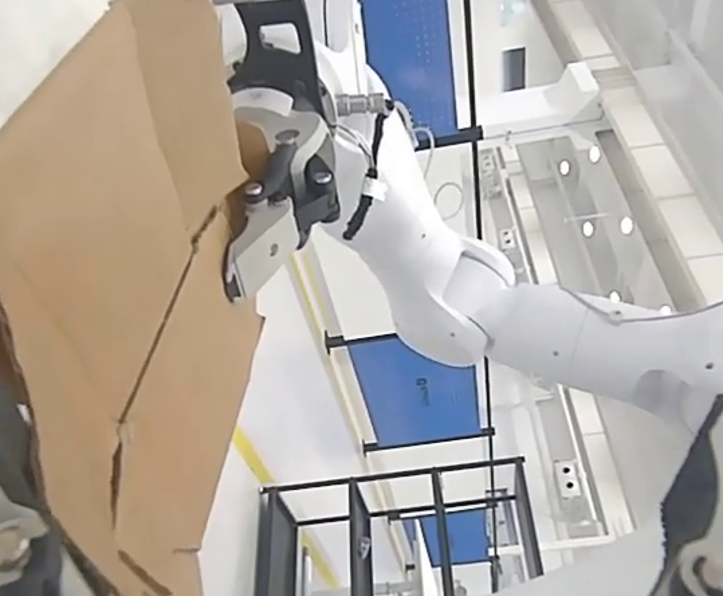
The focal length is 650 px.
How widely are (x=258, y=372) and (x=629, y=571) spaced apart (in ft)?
8.283

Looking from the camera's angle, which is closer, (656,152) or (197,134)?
(197,134)

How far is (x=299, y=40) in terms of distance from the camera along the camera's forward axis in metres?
0.350

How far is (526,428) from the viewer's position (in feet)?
18.174

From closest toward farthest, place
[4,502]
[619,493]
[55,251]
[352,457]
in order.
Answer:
[4,502], [55,251], [352,457], [619,493]

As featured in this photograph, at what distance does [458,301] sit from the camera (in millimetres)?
562

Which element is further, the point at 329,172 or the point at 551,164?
the point at 551,164

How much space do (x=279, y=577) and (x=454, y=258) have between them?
228.0 cm

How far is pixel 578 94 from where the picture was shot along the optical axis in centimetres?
606.6

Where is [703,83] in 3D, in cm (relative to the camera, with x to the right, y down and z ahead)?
(284.0, -177.7, 540.0)

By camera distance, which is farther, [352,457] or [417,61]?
[352,457]

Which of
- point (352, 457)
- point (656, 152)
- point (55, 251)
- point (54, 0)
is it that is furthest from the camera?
point (656, 152)

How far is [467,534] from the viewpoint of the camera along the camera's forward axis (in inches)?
140.27

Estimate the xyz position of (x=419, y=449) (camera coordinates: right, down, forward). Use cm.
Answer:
(44.9, 117.4, 492.0)

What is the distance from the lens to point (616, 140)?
6159mm

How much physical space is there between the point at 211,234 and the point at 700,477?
191 mm

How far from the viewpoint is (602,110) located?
6.168 metres

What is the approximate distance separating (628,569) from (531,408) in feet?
17.817

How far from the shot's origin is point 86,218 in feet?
0.506

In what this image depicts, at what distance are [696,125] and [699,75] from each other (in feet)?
1.297

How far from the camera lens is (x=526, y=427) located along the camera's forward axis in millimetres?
5553

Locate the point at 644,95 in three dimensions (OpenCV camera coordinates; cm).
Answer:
(260.7, -185.6, 602.4)

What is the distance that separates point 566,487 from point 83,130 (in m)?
5.618
